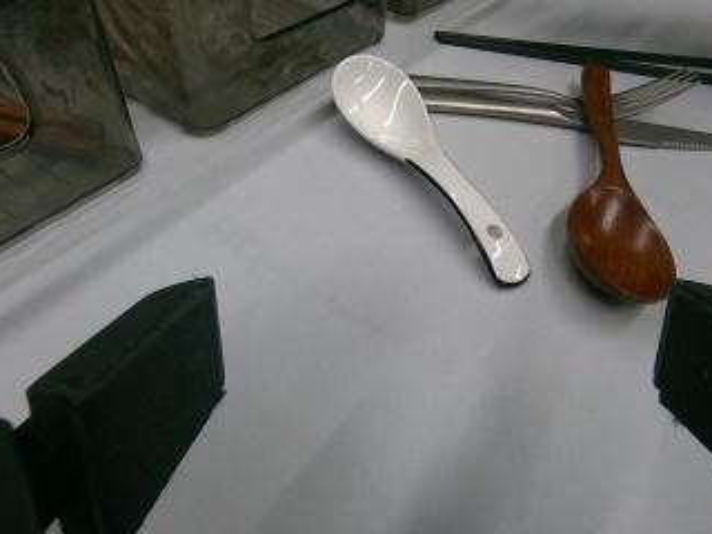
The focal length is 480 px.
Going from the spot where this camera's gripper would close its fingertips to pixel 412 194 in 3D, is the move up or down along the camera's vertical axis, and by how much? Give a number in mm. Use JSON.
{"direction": "up", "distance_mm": 38}

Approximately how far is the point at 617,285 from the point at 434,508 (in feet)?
0.315

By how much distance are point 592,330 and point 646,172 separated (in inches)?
4.42

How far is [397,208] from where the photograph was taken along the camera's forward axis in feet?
0.650

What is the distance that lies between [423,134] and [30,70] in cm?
14.3

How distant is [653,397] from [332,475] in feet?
0.341

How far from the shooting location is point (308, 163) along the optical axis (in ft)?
0.700

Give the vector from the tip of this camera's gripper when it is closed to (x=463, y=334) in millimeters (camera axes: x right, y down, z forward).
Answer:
(17, 15, 48)

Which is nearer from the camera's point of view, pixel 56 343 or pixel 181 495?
pixel 181 495

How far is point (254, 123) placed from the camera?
0.750 ft

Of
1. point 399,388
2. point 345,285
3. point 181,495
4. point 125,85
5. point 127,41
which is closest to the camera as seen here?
point 181,495

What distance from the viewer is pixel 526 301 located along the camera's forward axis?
0.560ft

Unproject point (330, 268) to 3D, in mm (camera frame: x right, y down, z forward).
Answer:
(-9, 0, 175)

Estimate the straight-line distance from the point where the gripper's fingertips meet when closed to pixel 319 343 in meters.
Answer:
0.055

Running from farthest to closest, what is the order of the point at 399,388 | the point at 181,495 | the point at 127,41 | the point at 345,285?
1. the point at 127,41
2. the point at 345,285
3. the point at 399,388
4. the point at 181,495

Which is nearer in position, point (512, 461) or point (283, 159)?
point (512, 461)

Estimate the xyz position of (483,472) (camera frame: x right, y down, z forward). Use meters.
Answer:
(0.035, 0.057, 0.131)

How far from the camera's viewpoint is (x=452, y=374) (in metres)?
0.150

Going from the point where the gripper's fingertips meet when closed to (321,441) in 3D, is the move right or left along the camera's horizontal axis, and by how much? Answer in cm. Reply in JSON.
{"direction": "left", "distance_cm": 2.8}

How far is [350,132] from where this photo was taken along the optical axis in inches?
9.06

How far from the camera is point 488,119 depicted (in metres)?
0.248

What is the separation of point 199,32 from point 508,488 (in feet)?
0.633

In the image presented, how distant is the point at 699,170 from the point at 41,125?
0.935 ft

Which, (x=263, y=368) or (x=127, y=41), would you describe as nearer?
(x=263, y=368)

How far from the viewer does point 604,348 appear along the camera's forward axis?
15.9cm

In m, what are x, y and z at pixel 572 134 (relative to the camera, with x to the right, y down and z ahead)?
(0.114, -0.070, 0.244)

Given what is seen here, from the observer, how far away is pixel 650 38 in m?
0.337
